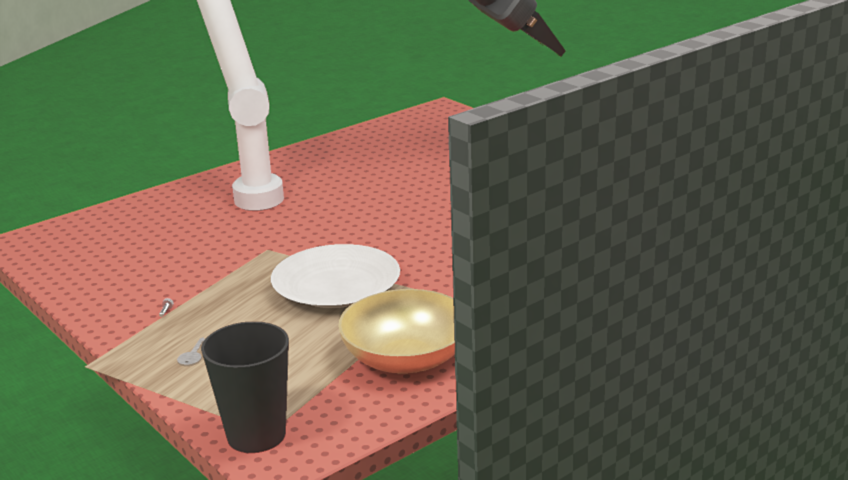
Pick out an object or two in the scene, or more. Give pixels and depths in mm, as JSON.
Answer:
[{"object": "bowl", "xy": [400, 330], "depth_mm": 1379}, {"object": "key", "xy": [191, 356], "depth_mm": 1352}]

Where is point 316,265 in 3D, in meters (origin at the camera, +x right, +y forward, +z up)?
(-0.144, 1.534, -0.034)

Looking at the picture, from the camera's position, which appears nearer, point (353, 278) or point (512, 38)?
point (353, 278)

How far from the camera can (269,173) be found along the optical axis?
172.3 centimetres

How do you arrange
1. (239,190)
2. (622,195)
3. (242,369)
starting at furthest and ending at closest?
(239,190)
(242,369)
(622,195)

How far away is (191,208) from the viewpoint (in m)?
1.738

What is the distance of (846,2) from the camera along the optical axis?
85.6cm

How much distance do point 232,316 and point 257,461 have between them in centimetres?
30.5

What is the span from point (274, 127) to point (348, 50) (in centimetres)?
86.5

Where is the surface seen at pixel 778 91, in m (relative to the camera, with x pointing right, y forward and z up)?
(0.259, 0.837, 0.108)

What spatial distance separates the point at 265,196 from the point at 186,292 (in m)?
0.259

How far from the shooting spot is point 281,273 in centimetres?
149.7

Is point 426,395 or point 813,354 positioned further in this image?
point 426,395

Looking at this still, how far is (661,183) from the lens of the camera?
2.569 feet

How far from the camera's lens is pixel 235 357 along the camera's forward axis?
3.955ft

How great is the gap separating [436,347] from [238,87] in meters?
0.536

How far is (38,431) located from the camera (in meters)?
2.315

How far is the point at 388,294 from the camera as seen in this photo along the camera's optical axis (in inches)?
54.51
